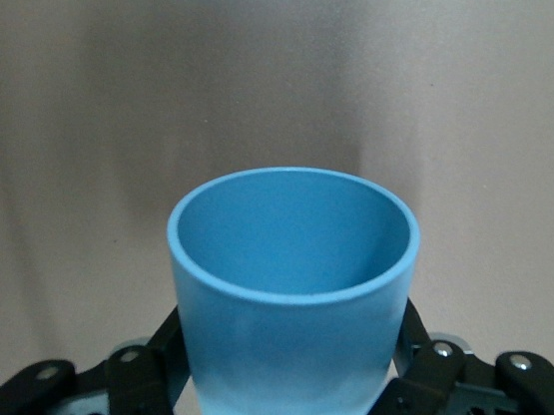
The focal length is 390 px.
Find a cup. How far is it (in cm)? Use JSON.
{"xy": [293, 259], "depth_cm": 16.2}
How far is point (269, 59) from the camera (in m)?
0.192
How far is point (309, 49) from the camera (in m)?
0.192
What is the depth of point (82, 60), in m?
0.188
